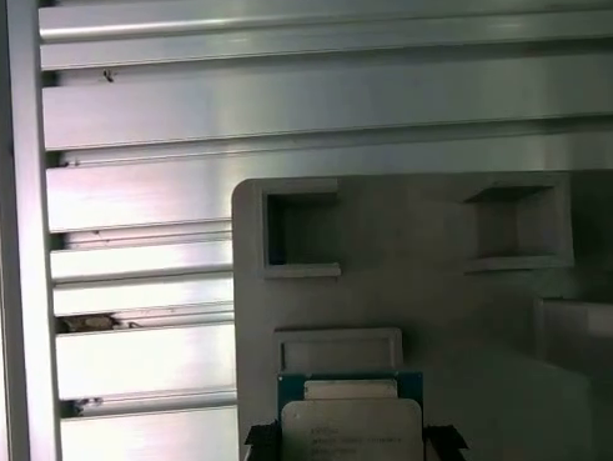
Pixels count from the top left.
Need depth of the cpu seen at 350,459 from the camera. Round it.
About 14cm.
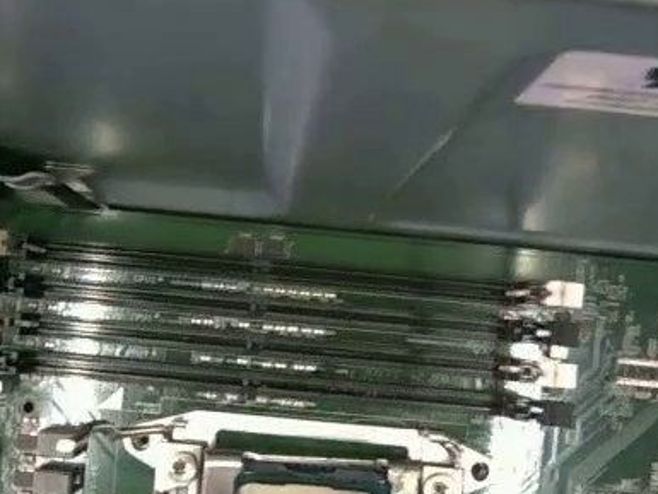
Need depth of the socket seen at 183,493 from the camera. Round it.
About 18cm.
